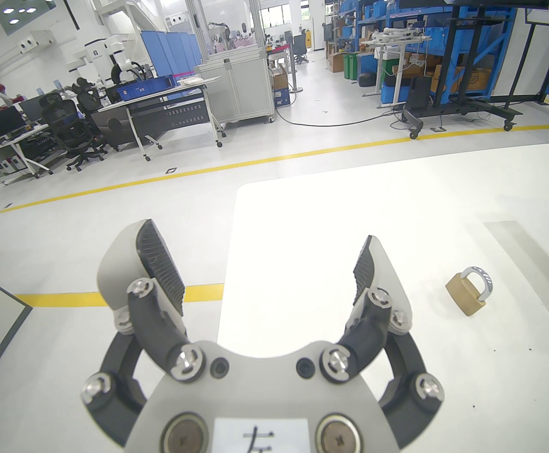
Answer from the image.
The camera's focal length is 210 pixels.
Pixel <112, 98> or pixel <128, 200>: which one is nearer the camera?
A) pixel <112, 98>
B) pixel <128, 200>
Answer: B
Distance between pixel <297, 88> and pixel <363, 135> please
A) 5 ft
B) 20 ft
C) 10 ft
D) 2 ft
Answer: C
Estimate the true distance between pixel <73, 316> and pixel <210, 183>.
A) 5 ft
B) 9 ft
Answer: A
